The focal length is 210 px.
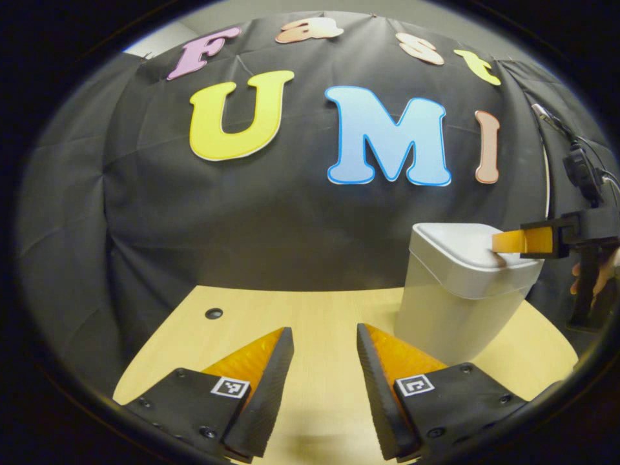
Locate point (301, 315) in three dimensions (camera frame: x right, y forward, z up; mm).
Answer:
(-25, 536, -263)

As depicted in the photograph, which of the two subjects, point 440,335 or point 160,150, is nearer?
point 440,335

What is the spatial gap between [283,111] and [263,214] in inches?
13.66

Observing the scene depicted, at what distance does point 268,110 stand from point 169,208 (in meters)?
0.47

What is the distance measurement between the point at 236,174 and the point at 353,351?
0.61 meters

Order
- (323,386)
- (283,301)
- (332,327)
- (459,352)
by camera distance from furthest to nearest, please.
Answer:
(283,301) → (332,327) → (323,386) → (459,352)

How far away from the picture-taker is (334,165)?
528 millimetres

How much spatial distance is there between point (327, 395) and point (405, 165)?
2.171ft

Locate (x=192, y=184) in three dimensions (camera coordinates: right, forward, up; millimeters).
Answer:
(-370, 557, 173)

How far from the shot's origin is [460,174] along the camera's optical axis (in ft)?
1.64

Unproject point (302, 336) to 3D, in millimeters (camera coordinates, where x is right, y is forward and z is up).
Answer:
(-22, 453, -293)

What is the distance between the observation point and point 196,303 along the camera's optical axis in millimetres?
572

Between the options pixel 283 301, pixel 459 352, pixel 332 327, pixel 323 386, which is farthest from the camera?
pixel 283 301

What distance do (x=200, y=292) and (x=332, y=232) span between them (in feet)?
1.69

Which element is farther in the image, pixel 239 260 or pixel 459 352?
pixel 239 260

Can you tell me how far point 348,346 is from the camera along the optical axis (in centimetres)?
41.2

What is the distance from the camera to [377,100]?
1.519 feet

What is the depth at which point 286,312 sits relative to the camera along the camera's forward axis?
1.795ft

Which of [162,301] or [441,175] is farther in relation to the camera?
[162,301]

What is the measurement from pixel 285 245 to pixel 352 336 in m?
0.34

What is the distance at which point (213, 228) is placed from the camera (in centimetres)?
59.5

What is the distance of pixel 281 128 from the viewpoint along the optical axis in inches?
20.00

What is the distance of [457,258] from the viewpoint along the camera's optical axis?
0.779 feet
